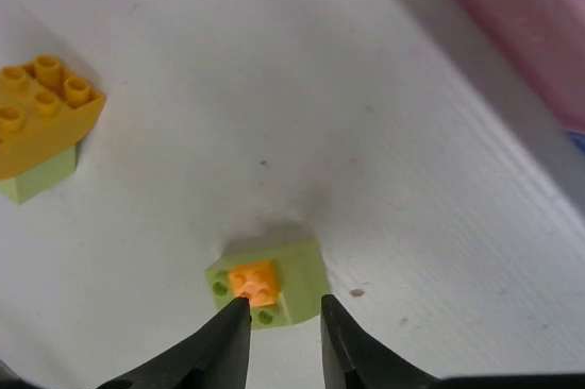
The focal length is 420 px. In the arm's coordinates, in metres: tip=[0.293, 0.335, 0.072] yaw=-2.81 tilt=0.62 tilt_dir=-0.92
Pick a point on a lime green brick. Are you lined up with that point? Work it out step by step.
Lime green brick: pixel (19, 188)
Going straight down, the gripper lands at: (301, 278)
Gap right in the image ≈ -0.117 m
Gap up in the image ≈ 0.038 m
Image right, in the arm's axes = (cos(yaw), sin(yaw)) = (cos(-2.81), sin(-2.81)) = (-0.946, -0.326)
Image up, in the arm's axes = (-sin(yaw), cos(yaw)) = (0.326, -0.946)
Move = gap right · image right + gap up · image up = -0.117 · (-0.946, -0.326) + 0.038 · (0.326, -0.946) = (0.123, 0.002) m
Goal = tip + move = (0.293, 0.335) + (0.123, 0.002) = (0.416, 0.337) m
Length of the move = √(0.123² + 0.002²) = 0.123 m
Lined up (within 0.02 m)? 0.123 ≥ 0.02, so no
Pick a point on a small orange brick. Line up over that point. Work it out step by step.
Small orange brick: pixel (253, 282)
Going straight down, the gripper lands at: (301, 278)
Gap right in the image ≈ -0.017 m
Gap up in the image ≈ 0.002 m
Image right, in the arm's axes = (cos(yaw), sin(yaw)) = (cos(-2.81), sin(-2.81)) = (-0.946, -0.326)
Image up, in the arm's axes = (-sin(yaw), cos(yaw)) = (0.326, -0.946)
Move = gap right · image right + gap up · image up = -0.017 · (-0.946, -0.326) + 0.002 · (0.326, -0.946) = (0.017, 0.004) m
Goal = tip + move = (0.293, 0.335) + (0.017, 0.004) = (0.310, 0.339) m
Length of the move = √(0.017² + 0.004²) = 0.017 m
Lined up to begin with (within 0.02 m)? 0.017 < 0.02, so yes
